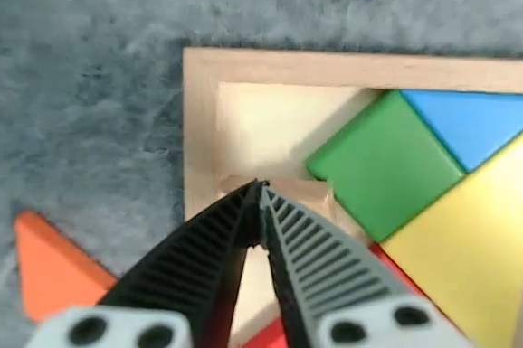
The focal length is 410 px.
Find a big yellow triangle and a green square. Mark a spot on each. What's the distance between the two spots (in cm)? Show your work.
Big yellow triangle: pixel (465, 250), depth ≈ 12.9 cm
Green square: pixel (388, 167), depth ≈ 12.4 cm
Difference across the image ≈ 3.7 cm
Depth difference = 12.9 − 12.4 = 0.5 cm
Total distance = √(difference across the image² + depth difference²) = √(3.7² + 0.5²) = 3.7 cm
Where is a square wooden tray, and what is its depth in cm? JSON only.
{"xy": [261, 108], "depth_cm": 12.7}
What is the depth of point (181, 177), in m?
0.134
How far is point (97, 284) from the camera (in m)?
0.133
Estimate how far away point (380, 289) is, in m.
0.081
